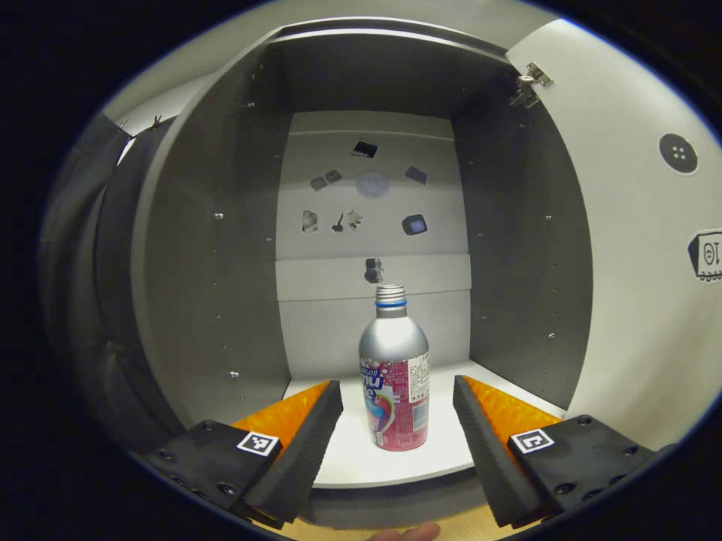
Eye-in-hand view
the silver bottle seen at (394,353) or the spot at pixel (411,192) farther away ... The spot at pixel (411,192).
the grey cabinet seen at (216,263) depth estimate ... 0.20 m.
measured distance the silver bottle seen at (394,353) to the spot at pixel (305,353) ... 0.27 m.
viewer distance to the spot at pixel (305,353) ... 0.39 m.
